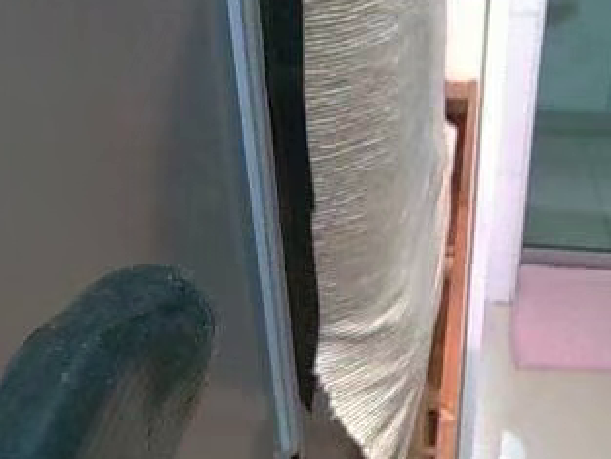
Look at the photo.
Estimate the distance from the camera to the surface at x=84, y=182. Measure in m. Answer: 0.255 meters.
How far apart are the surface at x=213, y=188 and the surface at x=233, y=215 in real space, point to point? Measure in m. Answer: 0.011 meters.
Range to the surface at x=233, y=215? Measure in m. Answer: 0.255 meters.
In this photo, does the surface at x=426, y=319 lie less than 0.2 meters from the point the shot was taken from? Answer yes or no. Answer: No.
